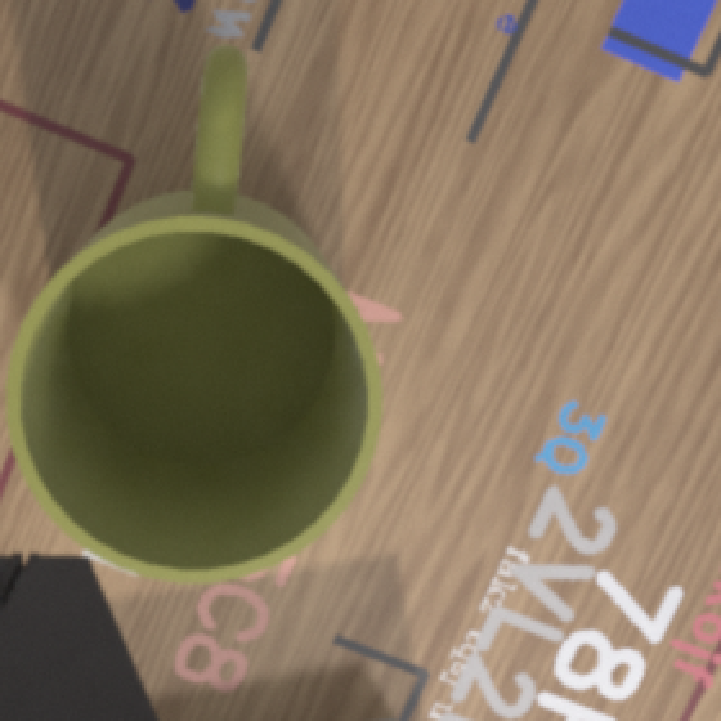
The distance of point column 124, row 73 from the mug at column 196, row 377 is about 0.085 m.
The distance of point column 297, row 145 from point column 485, row 238 is about 0.058 m.
The z-distance from the camera to the mug at column 196, row 377 is 0.329 m.
Looking through the camera, point column 572, row 408 is about 0.347 m away.
Judging by eye, point column 297, row 145 is 0.323 m from the camera.
